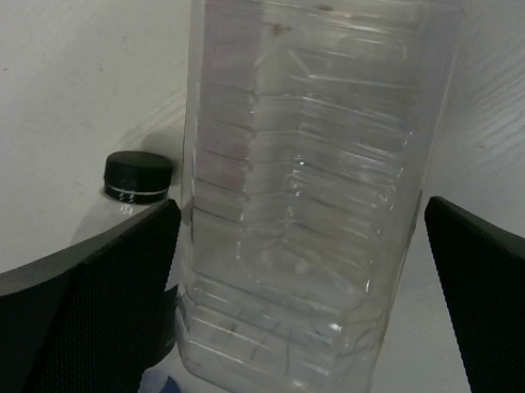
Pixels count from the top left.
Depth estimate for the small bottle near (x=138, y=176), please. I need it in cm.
Estimated at 20.1 centimetres.
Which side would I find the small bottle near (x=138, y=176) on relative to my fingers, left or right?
I'd say left.
